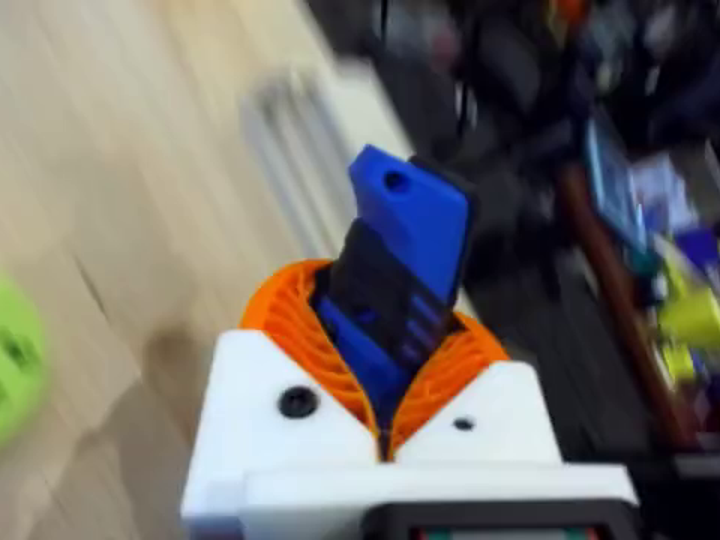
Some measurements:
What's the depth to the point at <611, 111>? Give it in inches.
128.2 inches

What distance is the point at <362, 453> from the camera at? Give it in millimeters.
127 millimeters

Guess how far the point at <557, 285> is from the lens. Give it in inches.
114.3 inches

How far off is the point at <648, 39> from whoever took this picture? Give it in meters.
3.272 meters

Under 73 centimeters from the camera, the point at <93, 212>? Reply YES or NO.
YES

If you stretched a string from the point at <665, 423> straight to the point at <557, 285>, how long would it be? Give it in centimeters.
173.9 centimeters

